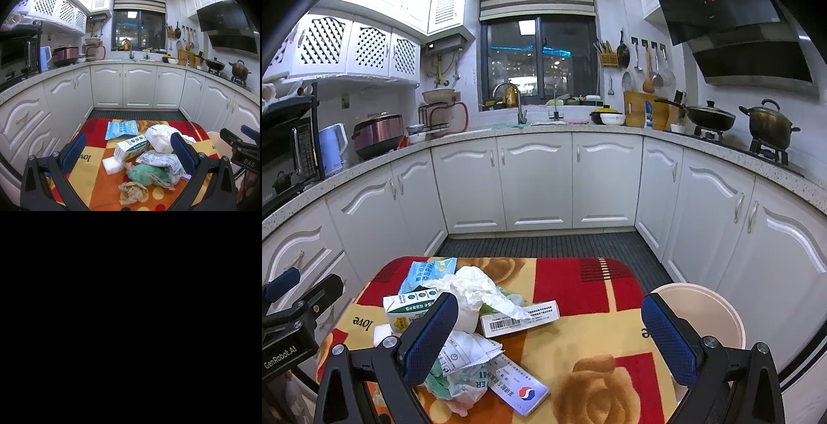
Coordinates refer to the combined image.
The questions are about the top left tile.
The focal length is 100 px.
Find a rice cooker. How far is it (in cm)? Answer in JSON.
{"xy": [65, 56], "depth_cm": 80.1}
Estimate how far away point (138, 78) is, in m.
1.303
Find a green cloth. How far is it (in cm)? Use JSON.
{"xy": [146, 173], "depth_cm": 18.6}
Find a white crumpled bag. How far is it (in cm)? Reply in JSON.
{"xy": [160, 138], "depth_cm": 23.5}
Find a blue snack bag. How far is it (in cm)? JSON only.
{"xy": [121, 129], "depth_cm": 34.2}
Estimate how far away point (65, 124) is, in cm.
70.0
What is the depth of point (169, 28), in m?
1.325
